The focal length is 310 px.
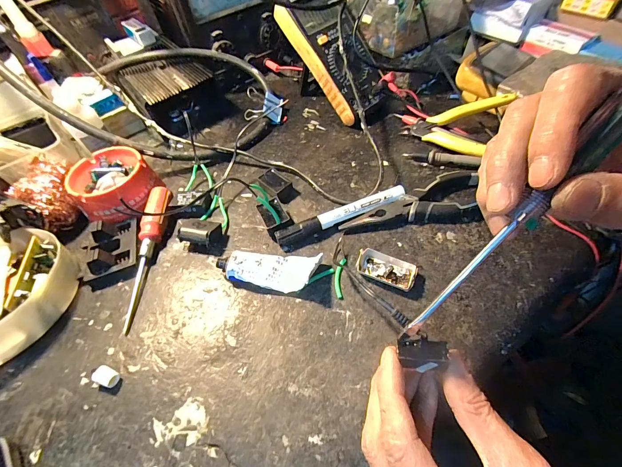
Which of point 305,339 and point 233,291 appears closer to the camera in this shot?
point 305,339

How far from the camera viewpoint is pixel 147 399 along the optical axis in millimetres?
225

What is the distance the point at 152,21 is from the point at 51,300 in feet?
1.530

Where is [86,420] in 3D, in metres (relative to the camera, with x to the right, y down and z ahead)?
(-0.160, 0.133, 0.220)

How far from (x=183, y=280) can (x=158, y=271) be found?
31 mm

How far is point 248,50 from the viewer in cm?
47.9

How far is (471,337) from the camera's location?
0.236m

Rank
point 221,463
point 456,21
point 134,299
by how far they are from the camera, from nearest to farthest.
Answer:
point 221,463
point 134,299
point 456,21

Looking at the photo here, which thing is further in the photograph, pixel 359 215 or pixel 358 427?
pixel 359 215

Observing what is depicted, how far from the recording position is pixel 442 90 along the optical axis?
0.451 metres

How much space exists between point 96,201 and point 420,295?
326mm

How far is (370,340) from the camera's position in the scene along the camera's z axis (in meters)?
0.241

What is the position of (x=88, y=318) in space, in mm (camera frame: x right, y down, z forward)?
(-197, 75, 273)

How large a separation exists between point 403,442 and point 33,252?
32.6 cm

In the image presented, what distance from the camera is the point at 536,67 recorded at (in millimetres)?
366

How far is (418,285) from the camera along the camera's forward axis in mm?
265

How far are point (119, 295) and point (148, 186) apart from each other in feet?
0.403

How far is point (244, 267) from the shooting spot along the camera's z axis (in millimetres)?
269

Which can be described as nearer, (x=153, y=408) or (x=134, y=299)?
(x=153, y=408)

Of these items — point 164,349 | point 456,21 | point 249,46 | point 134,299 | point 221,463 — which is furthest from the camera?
point 249,46

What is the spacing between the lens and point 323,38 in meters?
0.379

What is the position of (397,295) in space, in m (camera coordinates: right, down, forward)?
(0.073, 0.053, 0.261)

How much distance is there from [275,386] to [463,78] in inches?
16.44
